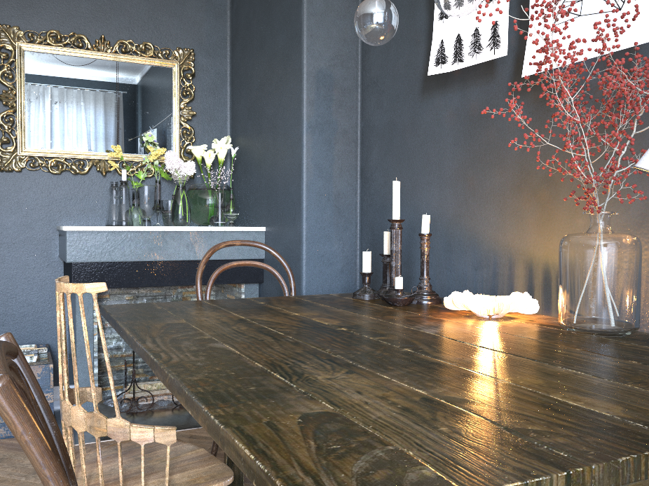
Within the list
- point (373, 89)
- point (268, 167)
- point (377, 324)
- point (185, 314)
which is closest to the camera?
point (377, 324)

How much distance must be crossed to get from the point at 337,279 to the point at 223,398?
2.07 m

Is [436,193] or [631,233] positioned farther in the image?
[436,193]

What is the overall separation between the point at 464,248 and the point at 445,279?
167mm

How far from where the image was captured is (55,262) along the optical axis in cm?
343

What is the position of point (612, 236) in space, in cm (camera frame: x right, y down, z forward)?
(65, -1, 140)

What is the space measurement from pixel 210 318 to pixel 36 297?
2141 mm

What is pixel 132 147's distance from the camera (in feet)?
11.7

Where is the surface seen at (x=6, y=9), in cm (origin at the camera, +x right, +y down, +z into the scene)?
(-168, -124, 329)

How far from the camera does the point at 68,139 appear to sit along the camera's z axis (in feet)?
11.2

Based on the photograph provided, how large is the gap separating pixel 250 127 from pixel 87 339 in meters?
2.33

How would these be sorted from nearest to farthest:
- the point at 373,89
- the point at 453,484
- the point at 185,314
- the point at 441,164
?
1. the point at 453,484
2. the point at 185,314
3. the point at 441,164
4. the point at 373,89

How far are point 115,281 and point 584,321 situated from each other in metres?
2.26

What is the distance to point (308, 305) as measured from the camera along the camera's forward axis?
196 cm

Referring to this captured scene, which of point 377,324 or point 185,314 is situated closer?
point 377,324

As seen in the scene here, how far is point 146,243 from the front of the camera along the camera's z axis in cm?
305

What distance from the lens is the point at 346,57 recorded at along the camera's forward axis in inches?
116

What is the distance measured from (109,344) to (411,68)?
2.25 meters

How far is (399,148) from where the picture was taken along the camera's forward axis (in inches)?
106

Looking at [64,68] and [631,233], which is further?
[64,68]

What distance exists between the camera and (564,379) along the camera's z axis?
1.02 m

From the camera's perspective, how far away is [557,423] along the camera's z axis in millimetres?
793

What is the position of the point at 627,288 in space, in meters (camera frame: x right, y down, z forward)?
(0.68, 0.10, 1.39)
